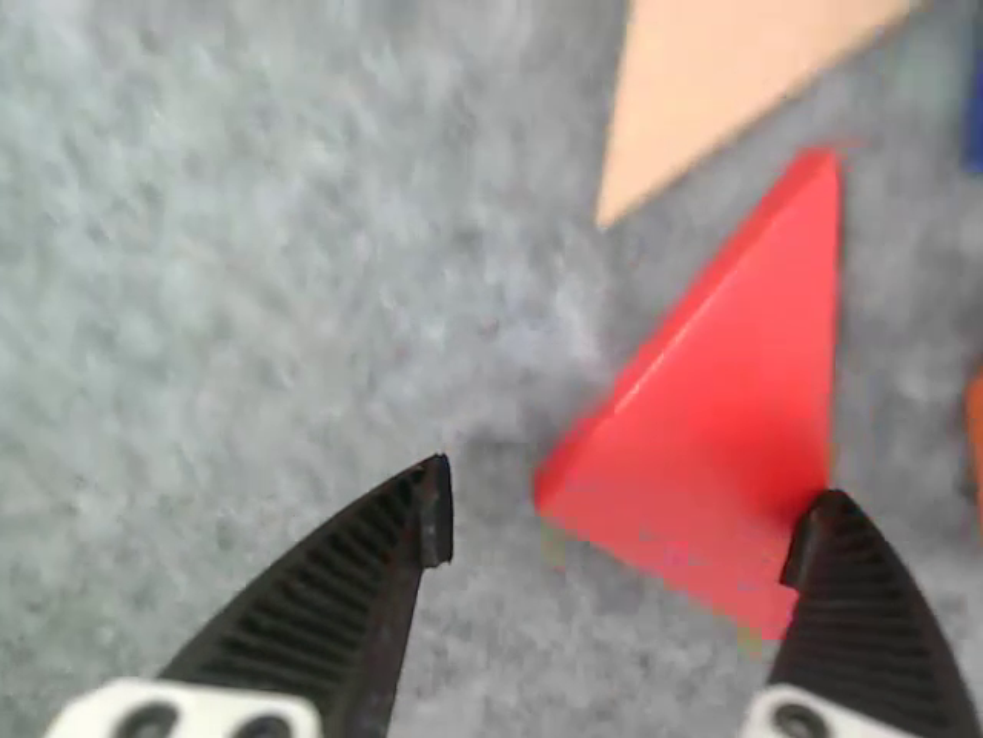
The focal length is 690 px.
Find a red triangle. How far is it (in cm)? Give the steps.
Pixel: (687, 477)
Endpoints: (649, 571), (839, 216)
Size in the image = √((839 − 649)² + (571 − 216)²) = 403 px
Real size ≈ 6.6 cm
Depth = focal length × real size ÷ size in the image = 690 × 6.6 ÷ 403 = 11.3 cm
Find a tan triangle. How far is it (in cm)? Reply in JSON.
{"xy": [708, 65], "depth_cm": 8.9}
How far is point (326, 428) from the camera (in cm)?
12.6
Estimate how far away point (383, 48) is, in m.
0.10
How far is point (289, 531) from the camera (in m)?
0.14
